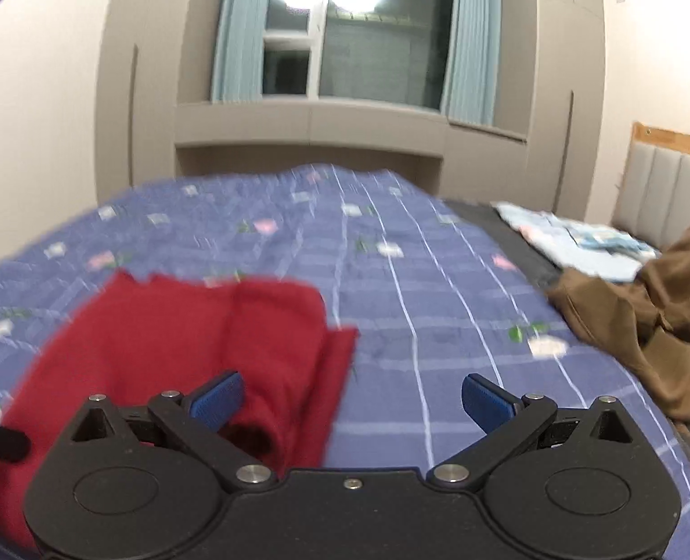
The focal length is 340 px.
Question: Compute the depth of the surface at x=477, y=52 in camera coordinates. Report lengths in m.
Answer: 1.660 meters

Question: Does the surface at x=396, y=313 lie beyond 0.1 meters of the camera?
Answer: Yes

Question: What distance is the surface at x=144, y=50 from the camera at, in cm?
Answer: 119.9 centimeters

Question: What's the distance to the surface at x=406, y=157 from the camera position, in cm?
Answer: 162.1 centimeters

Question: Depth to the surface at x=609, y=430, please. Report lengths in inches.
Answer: 2.5 inches

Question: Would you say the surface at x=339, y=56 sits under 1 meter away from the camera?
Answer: No

